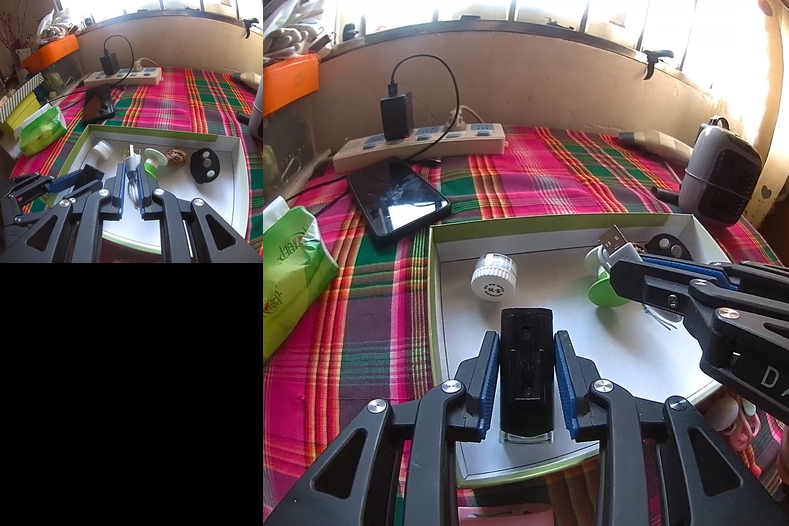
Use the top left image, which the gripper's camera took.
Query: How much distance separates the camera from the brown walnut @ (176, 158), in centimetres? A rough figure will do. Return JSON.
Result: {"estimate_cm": 15}
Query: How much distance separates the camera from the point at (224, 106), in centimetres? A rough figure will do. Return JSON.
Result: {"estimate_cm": 23}
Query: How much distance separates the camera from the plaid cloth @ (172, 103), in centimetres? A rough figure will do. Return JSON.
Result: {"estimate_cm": 25}
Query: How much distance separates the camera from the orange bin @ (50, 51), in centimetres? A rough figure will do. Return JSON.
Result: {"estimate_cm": 31}
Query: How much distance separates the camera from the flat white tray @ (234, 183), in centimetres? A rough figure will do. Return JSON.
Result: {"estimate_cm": 12}
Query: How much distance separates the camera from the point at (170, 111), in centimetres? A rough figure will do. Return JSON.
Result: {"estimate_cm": 24}
